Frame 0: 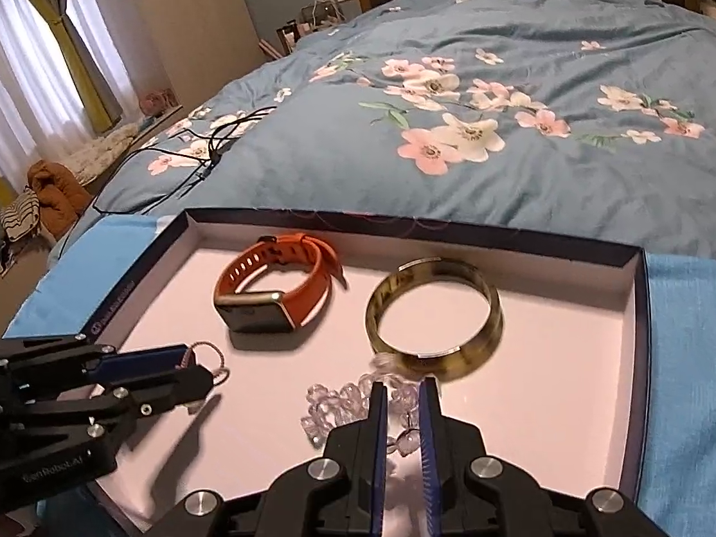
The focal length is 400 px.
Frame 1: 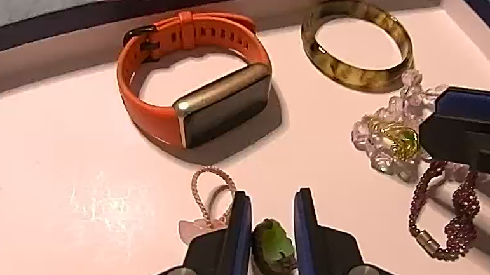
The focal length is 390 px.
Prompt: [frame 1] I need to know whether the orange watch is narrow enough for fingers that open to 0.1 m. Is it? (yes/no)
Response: Yes

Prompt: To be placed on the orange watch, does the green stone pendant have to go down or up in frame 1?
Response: up

